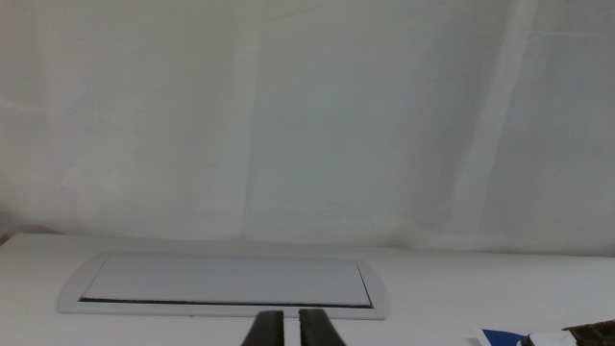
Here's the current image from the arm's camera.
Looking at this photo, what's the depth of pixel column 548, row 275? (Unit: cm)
Roughly 56.8 cm.
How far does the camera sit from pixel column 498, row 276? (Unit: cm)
It's about 55.6 cm away.
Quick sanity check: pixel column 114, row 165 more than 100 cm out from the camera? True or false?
False.
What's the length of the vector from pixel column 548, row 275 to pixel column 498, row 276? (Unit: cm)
Around 7.1 cm.
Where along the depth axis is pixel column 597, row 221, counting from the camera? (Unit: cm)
I'd estimate 62.5 cm.
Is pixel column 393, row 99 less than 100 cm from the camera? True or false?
True.
